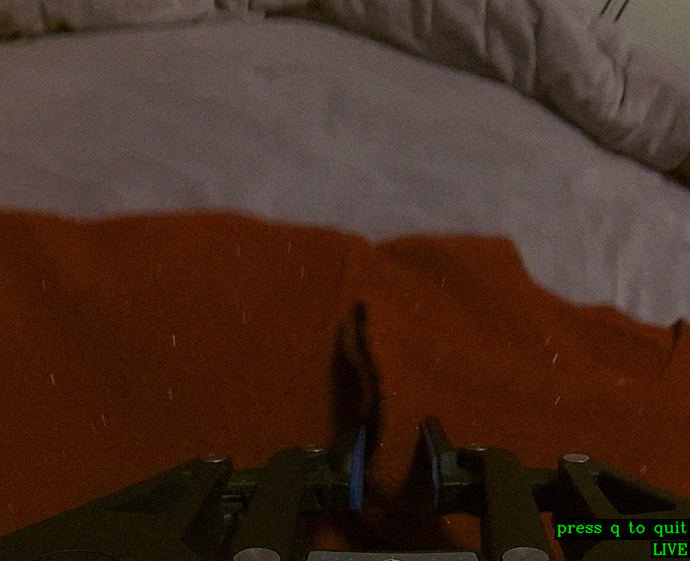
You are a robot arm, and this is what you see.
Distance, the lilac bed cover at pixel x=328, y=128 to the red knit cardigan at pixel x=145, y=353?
10.4 in
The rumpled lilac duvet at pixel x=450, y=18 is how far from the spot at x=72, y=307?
23.7 in
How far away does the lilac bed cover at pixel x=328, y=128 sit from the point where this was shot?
14.7 in
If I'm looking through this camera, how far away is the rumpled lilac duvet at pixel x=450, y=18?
22.0 in
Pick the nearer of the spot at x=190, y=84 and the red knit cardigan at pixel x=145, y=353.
the red knit cardigan at pixel x=145, y=353
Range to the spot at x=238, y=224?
9.0 in
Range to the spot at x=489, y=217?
13.1 in
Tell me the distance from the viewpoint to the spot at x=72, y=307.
6.9 in
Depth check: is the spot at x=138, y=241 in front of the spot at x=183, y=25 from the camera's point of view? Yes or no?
yes
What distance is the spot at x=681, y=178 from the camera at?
24.4 in
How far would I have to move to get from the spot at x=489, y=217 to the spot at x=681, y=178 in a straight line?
22.2 in
